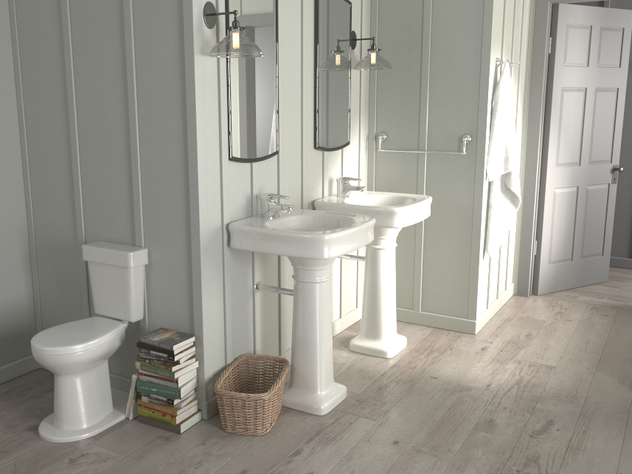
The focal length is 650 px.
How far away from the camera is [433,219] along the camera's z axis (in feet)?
13.7

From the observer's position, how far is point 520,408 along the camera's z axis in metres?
3.17

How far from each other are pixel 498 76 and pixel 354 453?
2488 millimetres

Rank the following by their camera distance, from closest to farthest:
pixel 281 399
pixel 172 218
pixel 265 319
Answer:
pixel 172 218 → pixel 281 399 → pixel 265 319

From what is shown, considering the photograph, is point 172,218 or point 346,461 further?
point 172,218

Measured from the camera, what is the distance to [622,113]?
513cm

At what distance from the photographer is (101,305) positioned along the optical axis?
307cm

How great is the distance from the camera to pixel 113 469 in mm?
2587

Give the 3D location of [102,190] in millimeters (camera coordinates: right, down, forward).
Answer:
(-1025, -224, 3087)

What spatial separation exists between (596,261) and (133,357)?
379 centimetres

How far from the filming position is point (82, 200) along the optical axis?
3.17 meters

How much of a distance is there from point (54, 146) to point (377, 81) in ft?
6.70

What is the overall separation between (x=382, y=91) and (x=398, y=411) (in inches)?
80.9

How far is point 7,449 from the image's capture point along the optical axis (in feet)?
8.92

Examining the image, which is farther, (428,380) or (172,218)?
(428,380)

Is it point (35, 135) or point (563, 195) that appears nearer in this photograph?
point (35, 135)

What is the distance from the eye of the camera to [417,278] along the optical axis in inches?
169

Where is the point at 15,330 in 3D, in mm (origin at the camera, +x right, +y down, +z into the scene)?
(-1604, 500, 3401)

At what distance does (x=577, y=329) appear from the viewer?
14.0ft

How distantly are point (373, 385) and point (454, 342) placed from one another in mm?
842

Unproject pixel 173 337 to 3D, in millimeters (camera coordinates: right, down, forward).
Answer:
(-634, 447, 2877)

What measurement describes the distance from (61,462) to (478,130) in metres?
2.86

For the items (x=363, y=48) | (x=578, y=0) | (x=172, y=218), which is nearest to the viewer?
(x=172, y=218)
